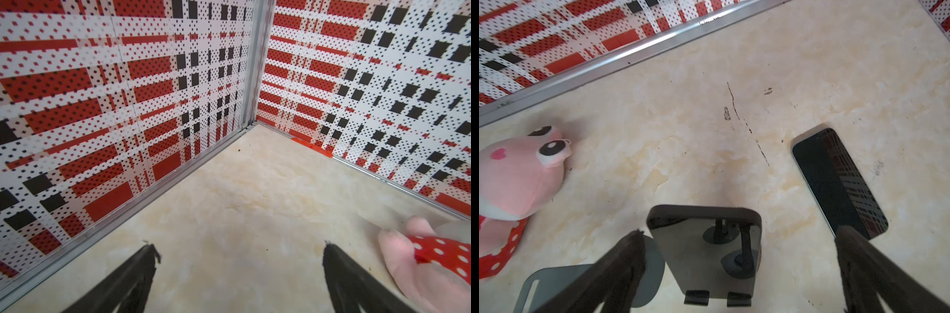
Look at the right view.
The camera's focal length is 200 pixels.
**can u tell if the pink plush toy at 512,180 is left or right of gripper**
Left.

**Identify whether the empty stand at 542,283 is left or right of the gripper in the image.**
Left.

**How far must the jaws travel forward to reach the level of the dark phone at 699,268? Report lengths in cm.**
3.8 cm.

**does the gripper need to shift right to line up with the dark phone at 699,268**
No.

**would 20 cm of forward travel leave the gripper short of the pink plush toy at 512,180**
No.

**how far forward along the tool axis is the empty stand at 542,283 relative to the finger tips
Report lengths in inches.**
1.7 in.

